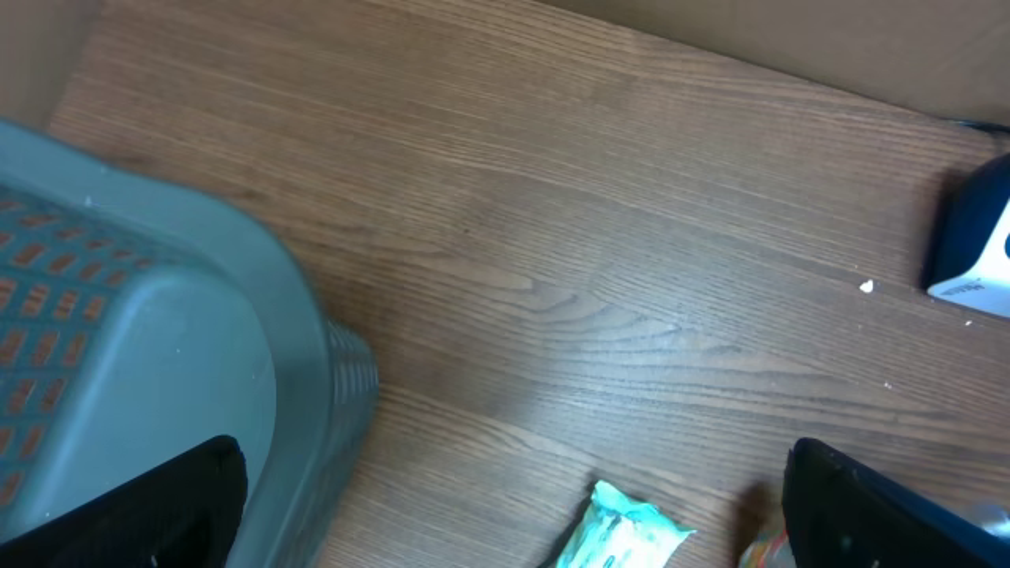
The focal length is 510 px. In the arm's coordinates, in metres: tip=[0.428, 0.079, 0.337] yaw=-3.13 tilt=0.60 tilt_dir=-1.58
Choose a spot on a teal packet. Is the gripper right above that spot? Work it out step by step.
Teal packet: at (625, 537)
Where the gripper would land: (499, 385)
Offset right in the image ≈ 0.097 m
Offset up in the image ≈ -0.111 m
Image right, in the arm's axes = (cos(yaw), sin(yaw)) = (cos(-3.13), sin(-3.13)) = (-1.000, -0.012)
Image up, in the arm's axes = (-sin(yaw), cos(yaw)) = (0.012, -1.000)
Move = offset right * image right + offset up * image up = 0.097 * (-1.000, -0.012) + (-0.111) * (0.012, -1.000) = (-0.098, 0.110) m
New position = tip + move = (0.428, 0.079) + (-0.098, 0.110) = (0.330, 0.189) m
Length of the move = sqrt((-0.098)^2 + 0.110^2) = 0.147 m
Lined up (within 0.02 m)? 0.147 >= 0.02, so no
